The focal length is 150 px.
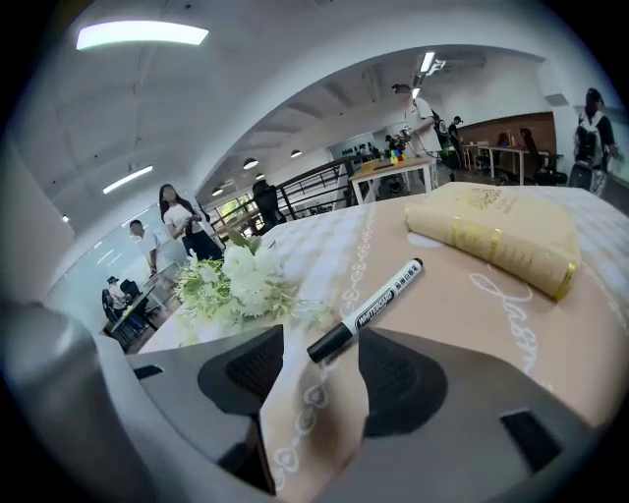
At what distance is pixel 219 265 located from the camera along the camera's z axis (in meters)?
0.164

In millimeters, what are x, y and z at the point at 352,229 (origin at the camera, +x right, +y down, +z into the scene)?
(71, -56, 310)

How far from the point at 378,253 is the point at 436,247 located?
8.1 cm

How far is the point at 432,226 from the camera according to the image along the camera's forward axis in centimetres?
17.0

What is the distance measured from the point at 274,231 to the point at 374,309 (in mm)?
487

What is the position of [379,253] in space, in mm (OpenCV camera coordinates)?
(88, -3, 207)

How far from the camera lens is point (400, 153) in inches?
56.00

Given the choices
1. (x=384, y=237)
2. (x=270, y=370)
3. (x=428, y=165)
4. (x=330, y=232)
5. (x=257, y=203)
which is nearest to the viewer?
(x=270, y=370)

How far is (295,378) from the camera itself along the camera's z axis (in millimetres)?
104

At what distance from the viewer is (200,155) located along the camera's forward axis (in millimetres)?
2492

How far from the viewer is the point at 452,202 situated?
15.7 cm

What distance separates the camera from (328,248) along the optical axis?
279 millimetres

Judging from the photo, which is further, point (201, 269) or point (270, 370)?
point (201, 269)

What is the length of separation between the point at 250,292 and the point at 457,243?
0.257m

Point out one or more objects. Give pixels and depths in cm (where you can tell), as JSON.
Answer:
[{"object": "cream hardcover book", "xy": [491, 230]}, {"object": "black-capped whiteboard marker", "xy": [378, 304], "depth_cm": 12.8}]

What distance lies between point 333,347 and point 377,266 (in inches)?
4.56

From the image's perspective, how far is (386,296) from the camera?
5.15 inches

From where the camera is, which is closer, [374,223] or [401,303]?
[401,303]
